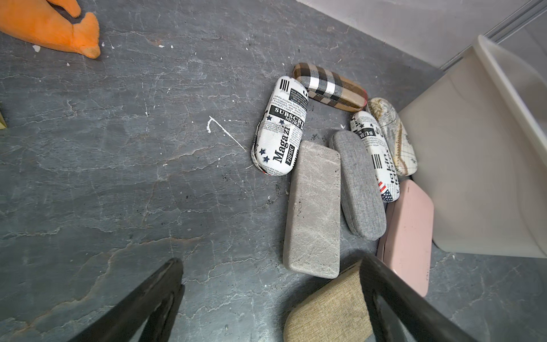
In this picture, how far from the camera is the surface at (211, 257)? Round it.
Around 0.21 m.

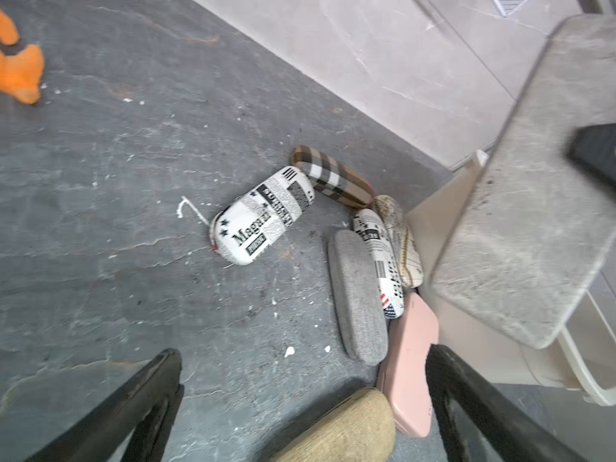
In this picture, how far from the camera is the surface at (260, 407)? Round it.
Around 0.25 m.

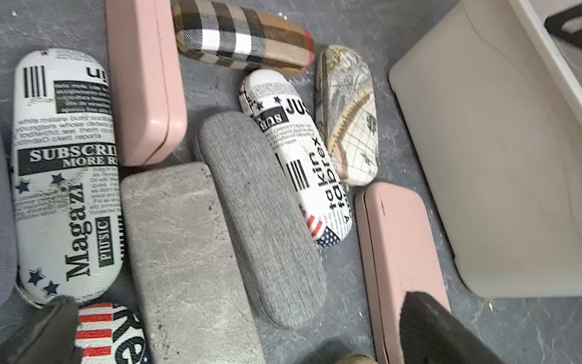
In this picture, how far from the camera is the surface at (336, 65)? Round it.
Around 0.40 m.

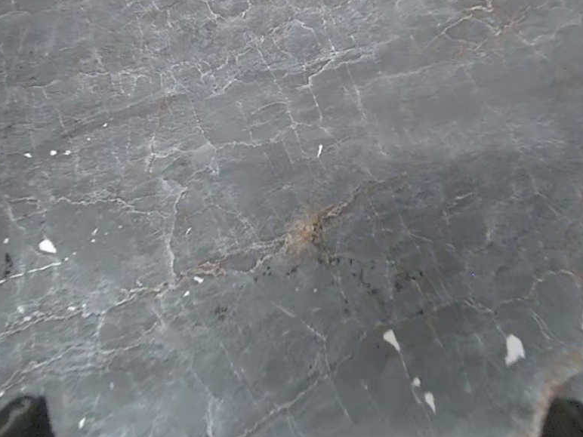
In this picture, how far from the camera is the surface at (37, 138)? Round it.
Around 0.26 m.

